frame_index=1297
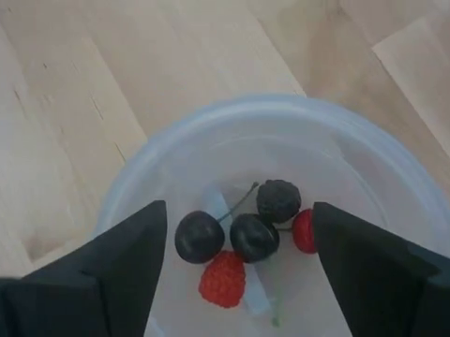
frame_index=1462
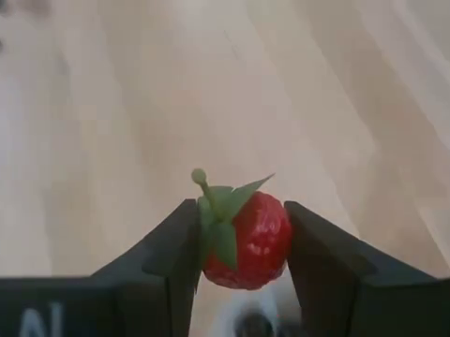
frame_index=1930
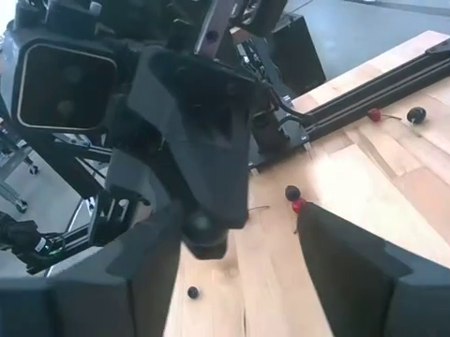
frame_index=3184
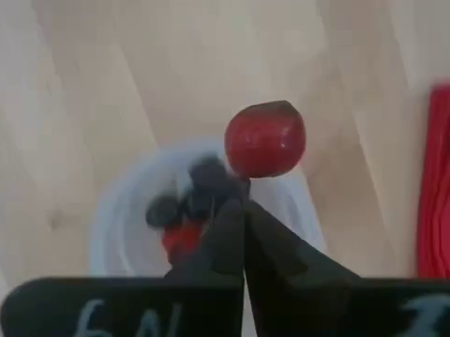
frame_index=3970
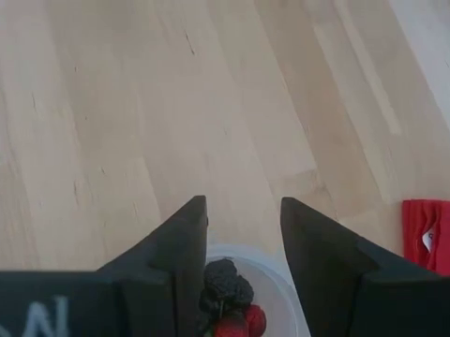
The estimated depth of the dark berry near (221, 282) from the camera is 20.7 cm.
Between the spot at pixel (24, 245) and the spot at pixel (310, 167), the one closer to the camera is the spot at pixel (24, 245).
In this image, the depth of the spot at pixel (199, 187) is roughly 25.2 cm.
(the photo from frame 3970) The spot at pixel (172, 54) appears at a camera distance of 27.6 cm.
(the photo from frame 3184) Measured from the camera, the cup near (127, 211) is 22.1 cm away.
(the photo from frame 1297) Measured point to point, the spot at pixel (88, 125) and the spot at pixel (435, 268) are 17.8 cm apart.
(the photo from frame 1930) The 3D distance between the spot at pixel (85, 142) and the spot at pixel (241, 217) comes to 51.5 cm.
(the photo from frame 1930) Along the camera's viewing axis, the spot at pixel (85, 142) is 55.0 cm out.
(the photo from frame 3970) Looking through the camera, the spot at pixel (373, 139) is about 28.5 cm away.
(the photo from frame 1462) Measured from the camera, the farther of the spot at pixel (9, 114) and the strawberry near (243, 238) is the spot at pixel (9, 114).
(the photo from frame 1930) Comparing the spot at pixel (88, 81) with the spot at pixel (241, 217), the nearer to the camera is the spot at pixel (241, 217).
